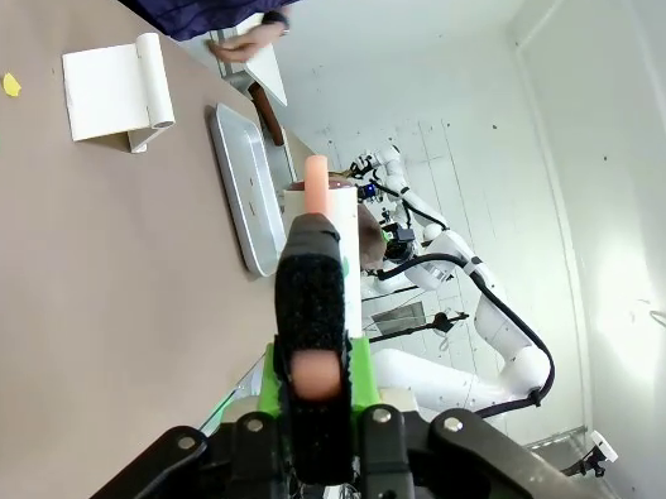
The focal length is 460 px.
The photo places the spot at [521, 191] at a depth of 3.79 m.
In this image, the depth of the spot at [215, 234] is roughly 0.76 m.
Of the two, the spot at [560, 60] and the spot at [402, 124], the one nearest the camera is the spot at [560, 60].
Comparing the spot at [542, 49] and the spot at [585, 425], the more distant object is the spot at [585, 425].
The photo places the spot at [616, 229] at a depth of 2.76 m.
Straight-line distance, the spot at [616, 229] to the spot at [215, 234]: 2.95 m.
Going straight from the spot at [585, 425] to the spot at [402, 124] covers 3.34 m.
